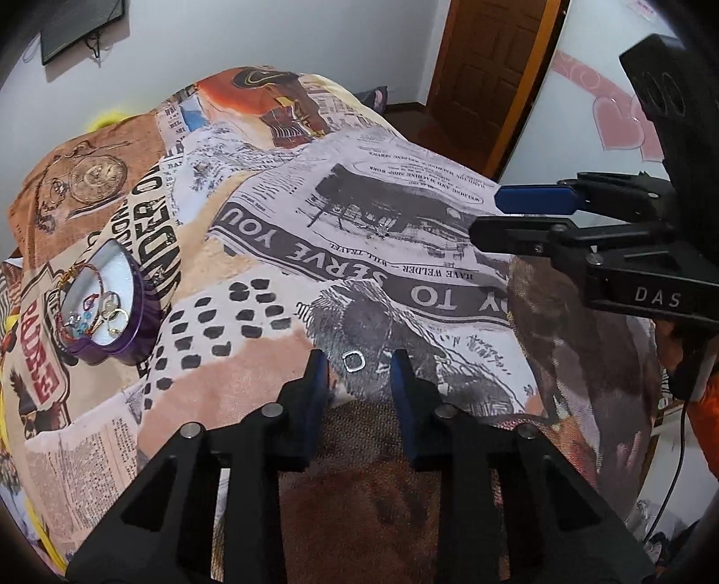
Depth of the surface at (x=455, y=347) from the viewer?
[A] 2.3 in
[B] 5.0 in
[B] 5.0 in

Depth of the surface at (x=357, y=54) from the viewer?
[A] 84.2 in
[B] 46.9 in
[B] 46.9 in

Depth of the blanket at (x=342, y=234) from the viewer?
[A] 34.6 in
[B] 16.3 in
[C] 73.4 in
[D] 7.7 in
[D] 7.7 in

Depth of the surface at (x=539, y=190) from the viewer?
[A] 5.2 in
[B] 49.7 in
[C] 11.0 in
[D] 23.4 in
[A] 5.2 in

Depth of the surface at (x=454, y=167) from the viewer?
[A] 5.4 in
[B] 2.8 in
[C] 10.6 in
[C] 10.6 in

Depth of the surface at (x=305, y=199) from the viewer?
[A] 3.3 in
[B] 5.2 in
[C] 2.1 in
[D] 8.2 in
[D] 8.2 in

